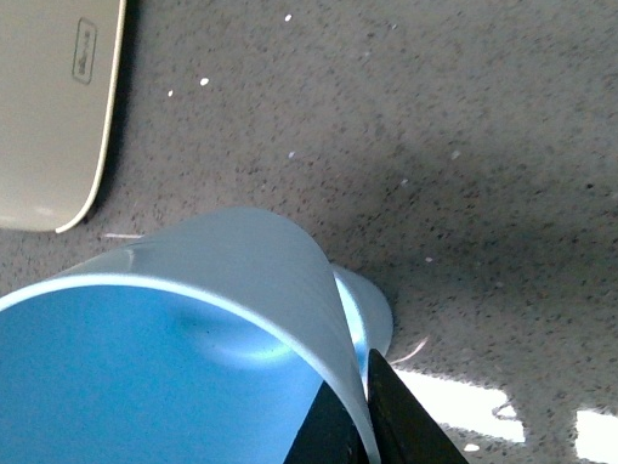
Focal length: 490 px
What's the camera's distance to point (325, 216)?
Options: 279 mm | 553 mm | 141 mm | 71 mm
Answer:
279 mm
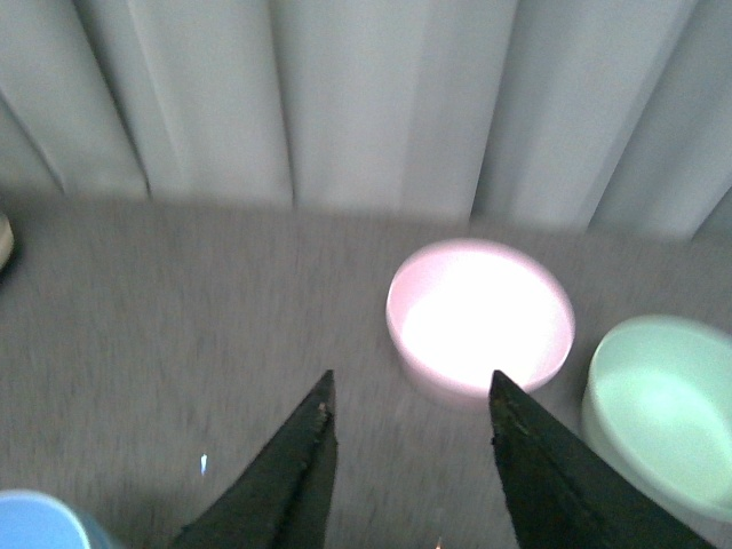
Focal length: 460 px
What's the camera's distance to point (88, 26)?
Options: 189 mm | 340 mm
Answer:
340 mm
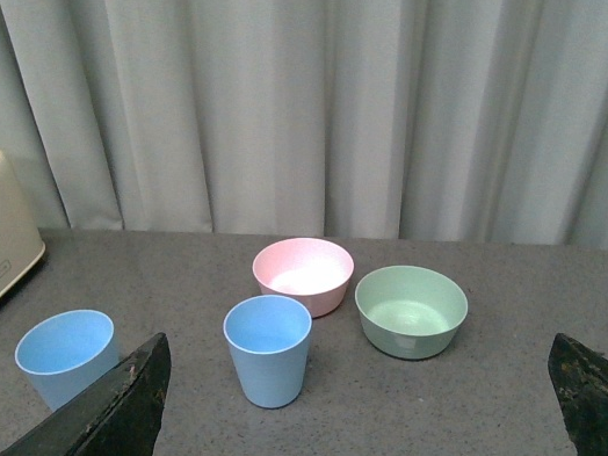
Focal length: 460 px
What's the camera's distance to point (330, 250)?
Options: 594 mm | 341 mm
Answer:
594 mm
